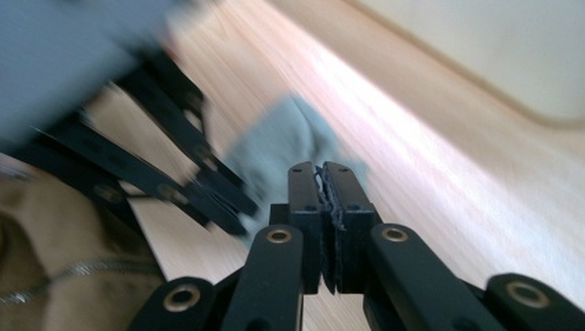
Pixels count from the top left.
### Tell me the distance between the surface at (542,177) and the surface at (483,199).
It comes to 1.3 inches.

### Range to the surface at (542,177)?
It's about 6.2 inches away.

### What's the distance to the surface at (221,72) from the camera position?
The camera is 9.0 inches from the surface at (221,72).

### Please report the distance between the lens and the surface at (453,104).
The camera is 7.2 inches from the surface at (453,104).

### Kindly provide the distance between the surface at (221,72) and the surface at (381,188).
Around 5.8 inches, point to point.

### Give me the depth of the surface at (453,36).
Around 7.0 inches.

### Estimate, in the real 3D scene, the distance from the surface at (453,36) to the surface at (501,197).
roughly 3.8 inches

